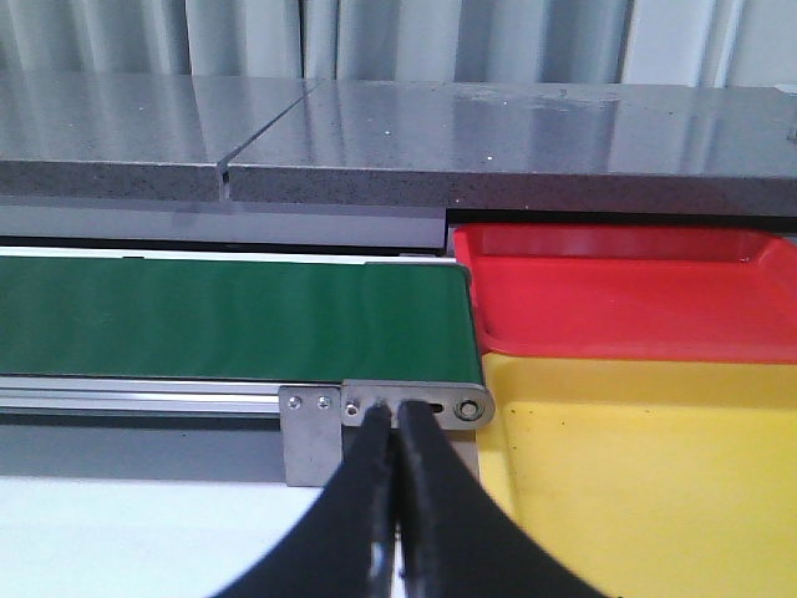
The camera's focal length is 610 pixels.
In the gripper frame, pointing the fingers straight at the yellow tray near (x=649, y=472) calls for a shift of 144 millimeters to the right and 158 millimeters down.
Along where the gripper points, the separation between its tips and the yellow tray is 202 millimeters.
